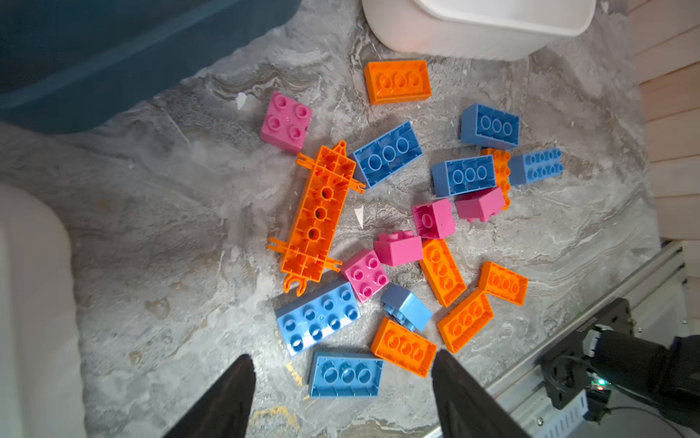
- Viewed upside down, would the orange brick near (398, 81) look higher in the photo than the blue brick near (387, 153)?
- No
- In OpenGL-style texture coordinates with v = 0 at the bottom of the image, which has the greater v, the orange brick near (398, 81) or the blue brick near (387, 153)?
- The orange brick
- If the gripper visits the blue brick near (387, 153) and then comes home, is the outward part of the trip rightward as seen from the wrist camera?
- Yes
